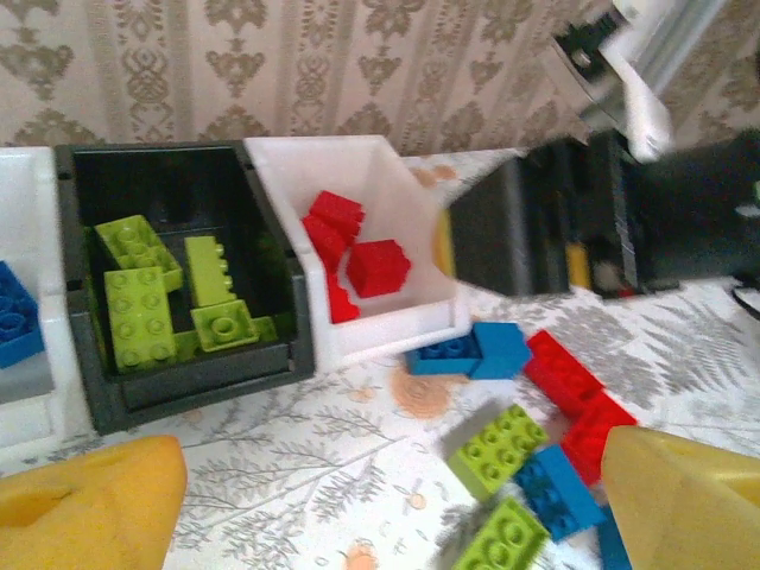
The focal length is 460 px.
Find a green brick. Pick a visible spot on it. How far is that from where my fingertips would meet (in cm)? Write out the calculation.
Where the fingertips would meet: pixel (392, 455), depth ≈ 9.4 cm
Green brick: pixel (496, 451), depth ≈ 29.1 cm
Ahead = object depth - fingertip depth = 29.1 - 9.4 = 19.7 cm
Right of the fingertips ≈ 6.9 cm
Down from the fingertips ≈ 7.1 cm
Straight-line distance = √(ahead² + right² + down²) = √(19.7² + 6.9² + 7.1²) = 22.0 cm
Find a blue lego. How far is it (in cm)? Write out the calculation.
Location: (563, 504)
Opposite edges: (534, 510), (581, 480)
Span in pixels = √((581 - 534)² + (510 - 480)²) = 56 px
Real span ≈ 3.4 cm
Distance from the camera = focal length · real span / span in pixels = 460 · 3.4 / 56 = 27.9 cm
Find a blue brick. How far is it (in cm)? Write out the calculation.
Location: (505, 350)
Opposite edges: (500, 378), (502, 323)
Span in pixels = √((502 - 500)² + (378 - 323)²) = 55 px
Real span ≈ 4.1 cm
Distance from the camera = focal length · real span / span in pixels = 460 · 4.1 / 55 = 34.3 cm
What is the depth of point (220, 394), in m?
0.264
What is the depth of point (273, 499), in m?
0.259
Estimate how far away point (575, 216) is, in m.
0.178
